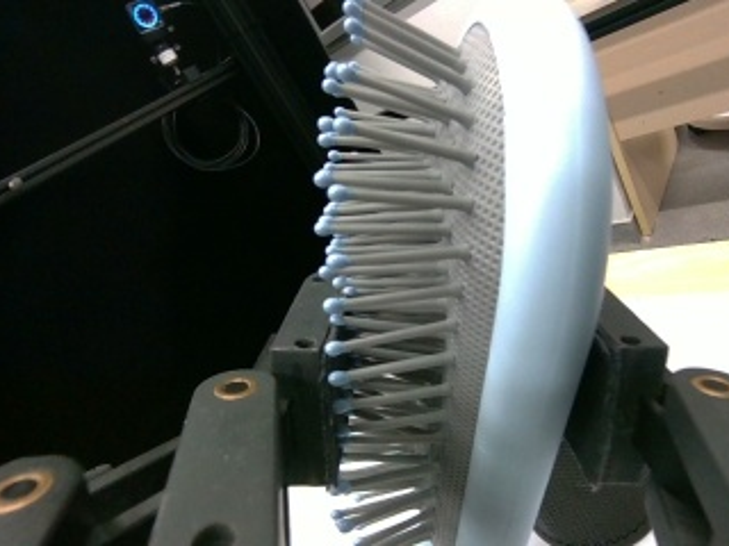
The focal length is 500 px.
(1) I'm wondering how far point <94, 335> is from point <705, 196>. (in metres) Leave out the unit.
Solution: 1.77
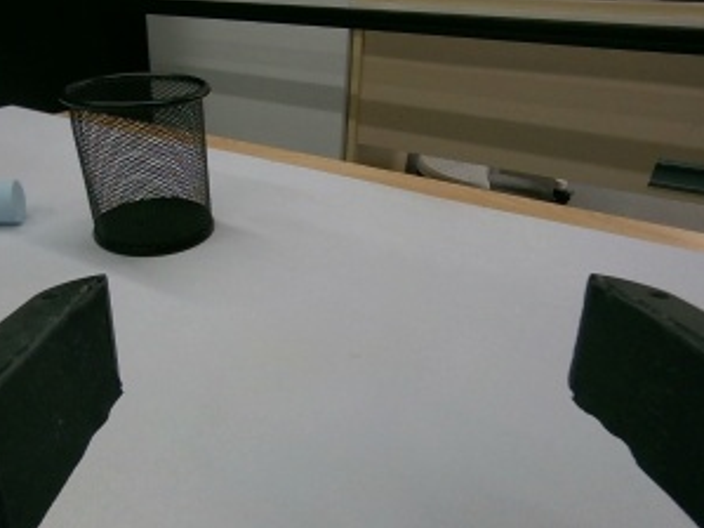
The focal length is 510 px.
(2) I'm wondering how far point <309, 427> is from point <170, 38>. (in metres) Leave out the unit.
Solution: 1.72
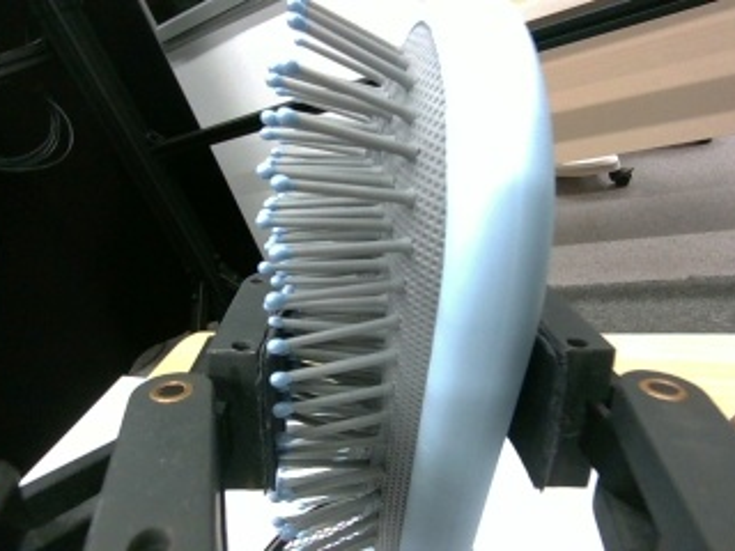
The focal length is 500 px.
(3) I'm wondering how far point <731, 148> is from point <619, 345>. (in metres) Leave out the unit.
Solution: 1.72
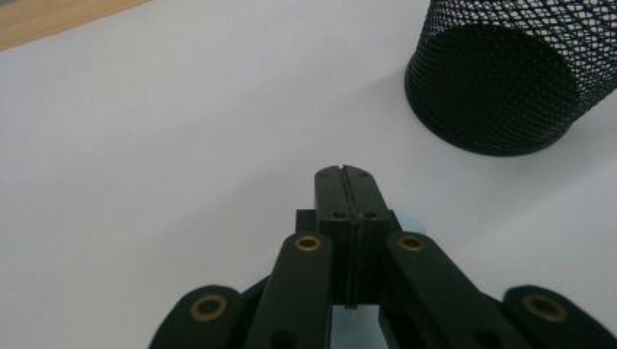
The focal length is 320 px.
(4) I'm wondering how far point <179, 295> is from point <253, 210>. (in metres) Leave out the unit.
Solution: 0.05
